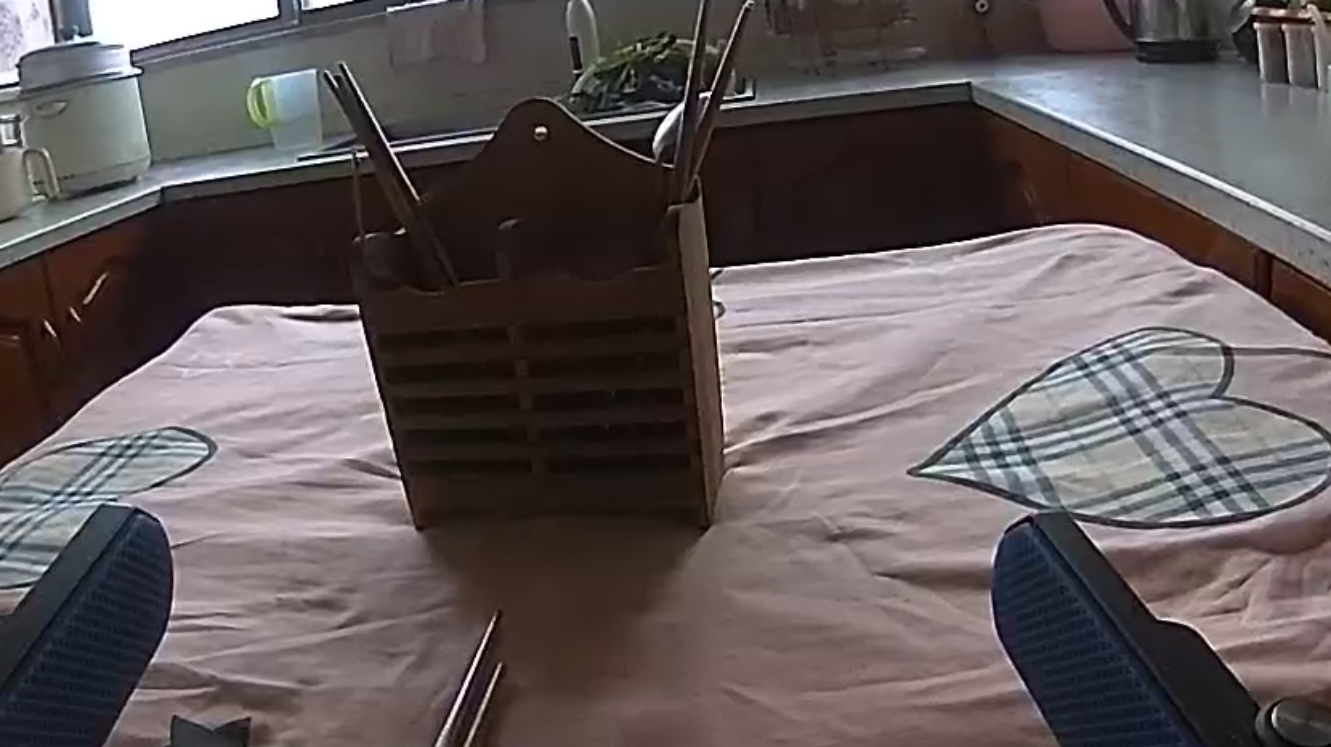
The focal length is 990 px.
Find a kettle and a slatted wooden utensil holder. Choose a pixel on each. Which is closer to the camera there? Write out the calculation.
Kettle: at (1165, 5), depth ≈ 135.9 cm
Slatted wooden utensil holder: at (550, 382), depth ≈ 41.3 cm
Comparison: 41.3 < 135.9
Closer to the camera: slatted wooden utensil holder
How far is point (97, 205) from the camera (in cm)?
159.4
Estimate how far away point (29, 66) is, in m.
1.755
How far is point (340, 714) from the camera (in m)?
0.304
